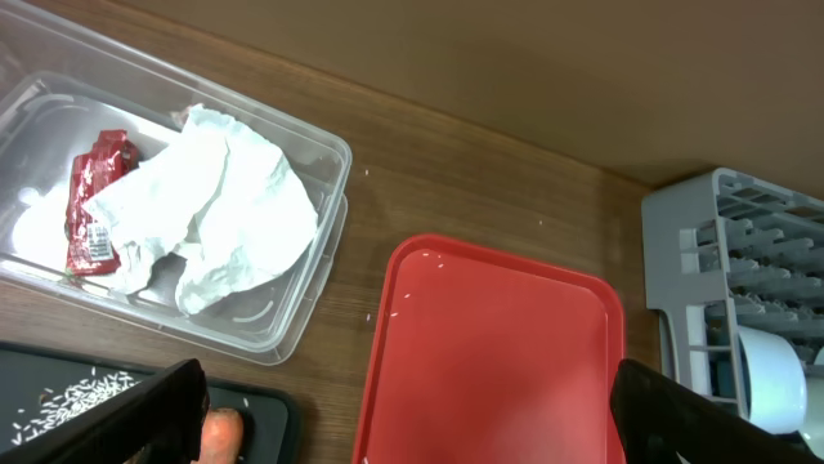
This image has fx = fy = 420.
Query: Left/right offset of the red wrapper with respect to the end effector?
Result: For the red wrapper: 26.8 cm to the left.
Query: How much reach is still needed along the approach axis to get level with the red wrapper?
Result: 28.2 cm ahead.
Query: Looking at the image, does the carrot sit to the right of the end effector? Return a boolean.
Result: false
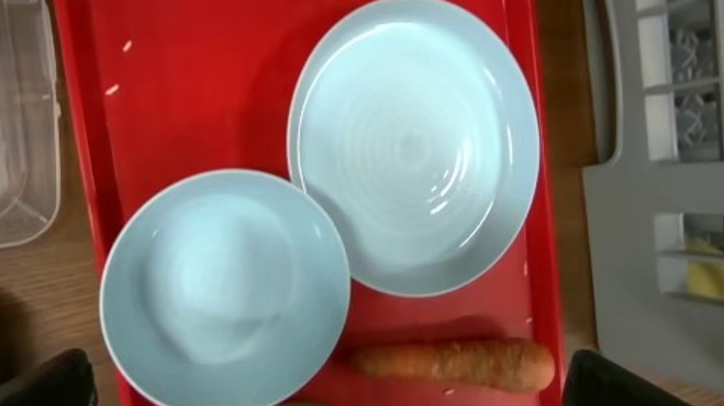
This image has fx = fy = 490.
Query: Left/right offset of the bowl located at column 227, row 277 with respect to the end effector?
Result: For the bowl located at column 227, row 277: 5.9 cm to the left.
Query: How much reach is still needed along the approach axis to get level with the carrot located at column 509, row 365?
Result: 17.0 cm ahead.
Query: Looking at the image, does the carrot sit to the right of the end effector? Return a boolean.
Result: true
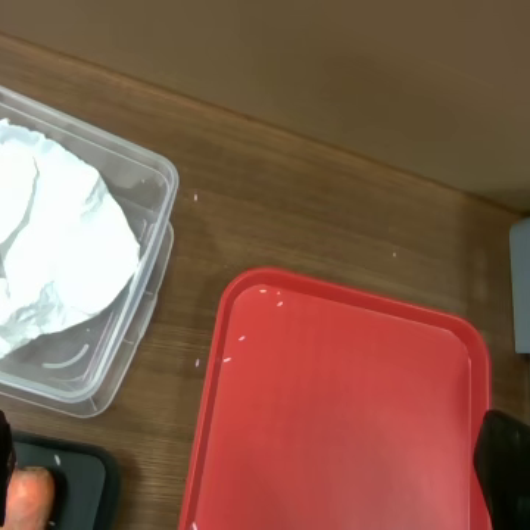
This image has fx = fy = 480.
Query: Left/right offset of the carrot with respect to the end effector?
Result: For the carrot: 15.0 cm to the left.
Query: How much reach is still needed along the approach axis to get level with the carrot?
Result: 15.2 cm ahead.
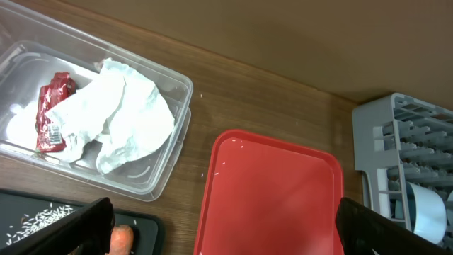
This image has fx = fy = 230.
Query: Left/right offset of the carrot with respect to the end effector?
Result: For the carrot: 15.0 cm to the left.
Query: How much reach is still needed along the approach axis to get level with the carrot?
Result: 15.2 cm ahead.
